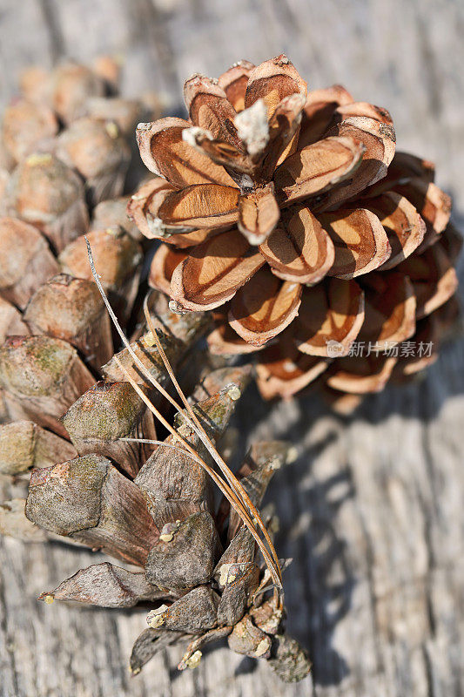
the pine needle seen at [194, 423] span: 6.9 cm
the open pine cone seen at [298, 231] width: 6.1 cm
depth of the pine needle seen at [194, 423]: 15.0 cm
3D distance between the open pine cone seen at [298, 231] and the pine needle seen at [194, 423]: 3.6 cm
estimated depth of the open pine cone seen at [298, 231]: 15.2 cm
